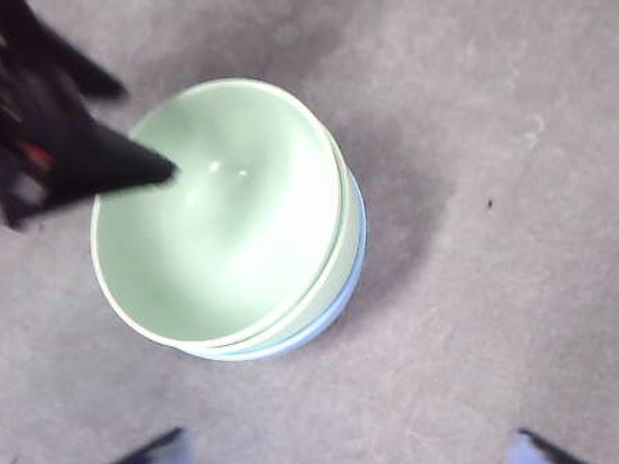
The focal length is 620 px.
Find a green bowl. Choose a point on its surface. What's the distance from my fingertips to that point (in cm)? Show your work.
Where the fingertips would meet: pixel (351, 444), depth ≈ 13.4 cm
Green bowl: pixel (208, 255), depth ≈ 36.6 cm
Forward = object depth − fingertip depth = 36.6 − 13.4 = 23.2 cm
Right of the fingertips ≈ -8.5 cm
Down from the fingertips ≈ -6.7 cm
Straight-line distance = √(forward² + right² + down²) = √(23.2² + (-8.5)² + (-6.7)²) = 25.6 cm
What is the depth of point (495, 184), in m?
0.363
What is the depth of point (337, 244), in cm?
28.7
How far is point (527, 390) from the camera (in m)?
0.330
